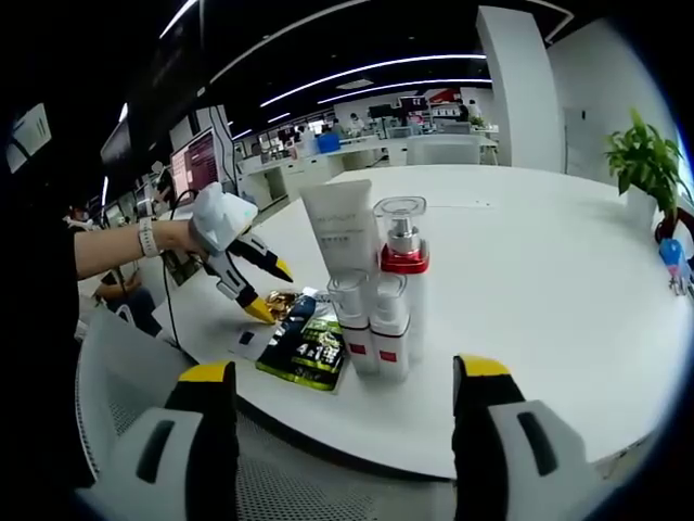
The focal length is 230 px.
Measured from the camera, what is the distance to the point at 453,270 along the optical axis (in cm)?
32.9

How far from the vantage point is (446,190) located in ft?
2.111

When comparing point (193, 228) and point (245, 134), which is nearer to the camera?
point (193, 228)

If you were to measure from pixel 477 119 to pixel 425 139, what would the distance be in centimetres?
374.0

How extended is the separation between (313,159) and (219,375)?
291.8cm

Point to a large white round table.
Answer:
(542, 283)

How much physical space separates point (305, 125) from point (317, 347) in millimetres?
5994

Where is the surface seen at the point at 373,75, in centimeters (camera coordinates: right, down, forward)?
(66.8, -422.4, 395.1)

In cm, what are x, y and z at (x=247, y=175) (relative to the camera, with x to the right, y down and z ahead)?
(-155.8, -136.0, 327.6)

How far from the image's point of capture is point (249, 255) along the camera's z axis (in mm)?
335

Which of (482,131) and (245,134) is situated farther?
(245,134)

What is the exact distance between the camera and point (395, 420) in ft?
0.555

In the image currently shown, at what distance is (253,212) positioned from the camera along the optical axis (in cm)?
27.0

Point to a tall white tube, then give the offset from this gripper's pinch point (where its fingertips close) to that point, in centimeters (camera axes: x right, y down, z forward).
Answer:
(345, 233), offset (-1.1, -7.5, 4.8)

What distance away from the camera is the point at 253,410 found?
208 mm

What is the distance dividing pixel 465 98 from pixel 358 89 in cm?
260.8

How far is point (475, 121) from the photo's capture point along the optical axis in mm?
3370

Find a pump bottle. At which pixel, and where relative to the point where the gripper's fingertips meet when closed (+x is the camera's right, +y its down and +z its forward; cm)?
(402, 271), offset (3.1, -4.6, 3.4)

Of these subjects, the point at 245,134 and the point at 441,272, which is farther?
the point at 245,134

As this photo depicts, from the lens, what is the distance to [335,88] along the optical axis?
14.765 ft
